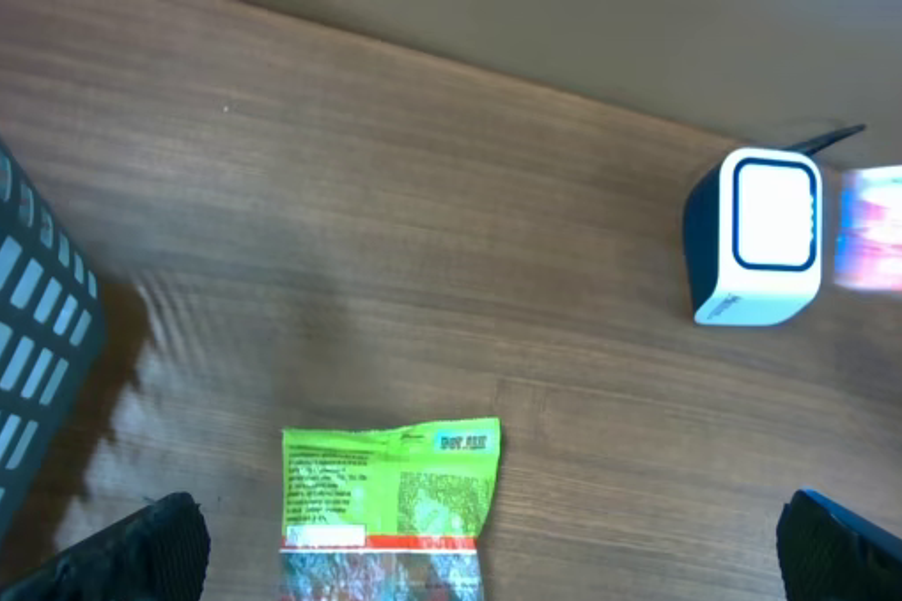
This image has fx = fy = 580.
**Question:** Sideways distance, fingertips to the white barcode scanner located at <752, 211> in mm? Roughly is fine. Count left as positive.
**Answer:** -194

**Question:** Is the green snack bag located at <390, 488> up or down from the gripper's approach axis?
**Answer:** down

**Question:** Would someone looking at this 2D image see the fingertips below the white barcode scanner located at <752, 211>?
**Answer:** yes

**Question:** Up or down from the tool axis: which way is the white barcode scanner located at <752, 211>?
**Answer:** down

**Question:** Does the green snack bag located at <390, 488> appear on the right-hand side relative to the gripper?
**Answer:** no

